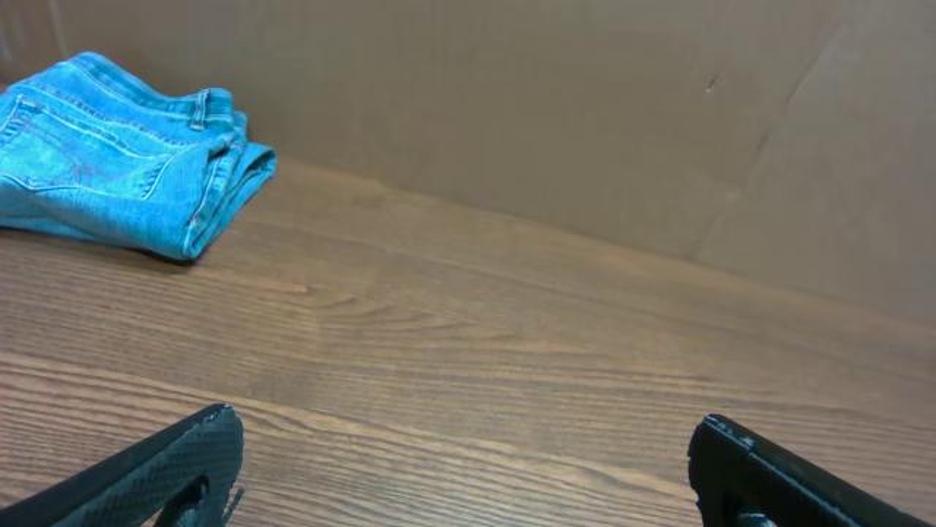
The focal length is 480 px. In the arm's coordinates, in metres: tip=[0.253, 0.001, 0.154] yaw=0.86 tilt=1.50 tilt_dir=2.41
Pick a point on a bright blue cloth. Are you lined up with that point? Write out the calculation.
Bright blue cloth: pixel (135, 169)
Where the gripper would land if lowered vertically: below the image
Gap right in the image ~ -0.250 m
Gap up in the image ~ 0.307 m
Image right, in the arm's axes = (cos(yaw), sin(yaw)) = (cos(0.86), sin(0.86)) = (0.652, 0.758)
Image up, in the arm's axes = (-sin(yaw), cos(yaw)) = (-0.758, 0.652)
Move = gap right * image right + gap up * image up = -0.250 * (0.652, 0.758) + 0.307 * (-0.758, 0.652) = (-0.396, 0.011) m
Goal = tip + move = (0.253, 0.001) + (-0.396, 0.011) = (-0.143, 0.012) m
Distance to move = sqrt((-0.396)**2 + 0.011**2) = 0.396 m
Lined up (within 0.02 m)? 0.396 >= 0.02, so no
